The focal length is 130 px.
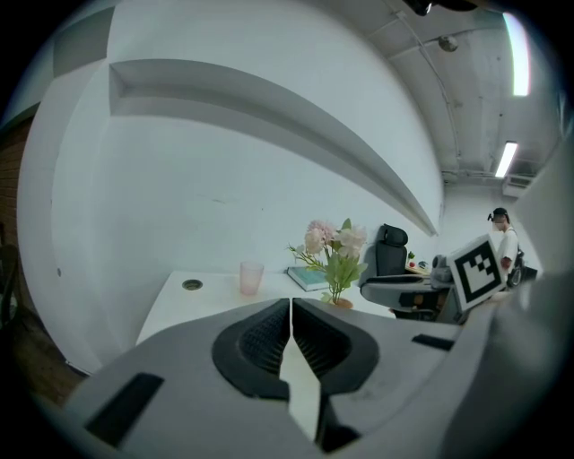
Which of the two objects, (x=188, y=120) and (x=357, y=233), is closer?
(x=357, y=233)

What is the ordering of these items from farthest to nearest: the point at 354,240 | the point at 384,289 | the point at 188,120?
the point at 188,120
the point at 354,240
the point at 384,289

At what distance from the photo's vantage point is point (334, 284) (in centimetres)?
23.7

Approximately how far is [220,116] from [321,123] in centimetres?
44.0

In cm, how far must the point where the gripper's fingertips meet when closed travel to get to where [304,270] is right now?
56.4

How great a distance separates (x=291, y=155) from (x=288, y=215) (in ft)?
0.919

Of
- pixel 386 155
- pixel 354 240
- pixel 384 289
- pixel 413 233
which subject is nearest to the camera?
pixel 384 289

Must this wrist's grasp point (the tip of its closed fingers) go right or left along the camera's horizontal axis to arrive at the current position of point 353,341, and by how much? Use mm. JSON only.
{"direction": "right", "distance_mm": 23}

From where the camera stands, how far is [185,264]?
445mm

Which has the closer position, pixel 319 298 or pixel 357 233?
pixel 357 233

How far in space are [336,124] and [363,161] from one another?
38.1cm

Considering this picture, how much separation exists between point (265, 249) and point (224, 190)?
0.974 feet

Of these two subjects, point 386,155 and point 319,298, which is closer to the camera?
point 319,298

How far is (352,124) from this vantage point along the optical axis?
0.513 m

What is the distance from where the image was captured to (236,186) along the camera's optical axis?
0.494 metres

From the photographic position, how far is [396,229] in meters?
0.995

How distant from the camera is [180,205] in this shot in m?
0.414

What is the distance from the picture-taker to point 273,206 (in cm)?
57.5

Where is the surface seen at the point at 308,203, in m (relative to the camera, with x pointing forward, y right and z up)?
(0.654, 0.101, 0.127)

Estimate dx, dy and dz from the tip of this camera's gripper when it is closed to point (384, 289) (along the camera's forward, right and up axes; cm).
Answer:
(4.5, 12.4, -2.9)

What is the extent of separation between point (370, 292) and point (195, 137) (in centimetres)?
68.3

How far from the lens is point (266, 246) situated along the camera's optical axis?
0.589 meters

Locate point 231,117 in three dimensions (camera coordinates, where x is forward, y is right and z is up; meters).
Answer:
(0.434, -0.229, 0.455)

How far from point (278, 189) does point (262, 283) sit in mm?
398

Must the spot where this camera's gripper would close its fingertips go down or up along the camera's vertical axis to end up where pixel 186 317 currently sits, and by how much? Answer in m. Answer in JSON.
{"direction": "down", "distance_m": 0.161}

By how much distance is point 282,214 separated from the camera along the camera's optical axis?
1.970ft

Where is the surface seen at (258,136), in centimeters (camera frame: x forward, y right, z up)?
(49.7, -12.5, 39.2)
